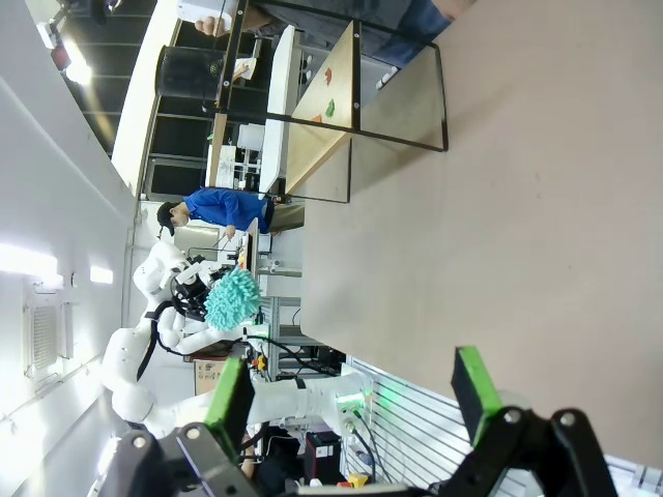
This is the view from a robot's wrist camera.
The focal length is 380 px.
nearer item, the teal duster at (233,298) vs the shelf at (342,93) = shelf
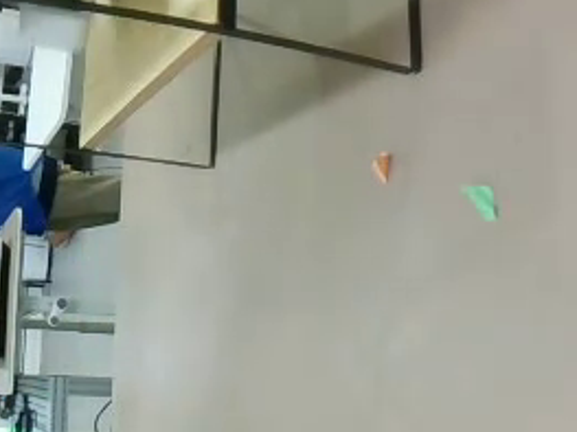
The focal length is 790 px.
nearer item, the spot at pixel (525,152) vs the spot at pixel (194,139) = spot at pixel (525,152)
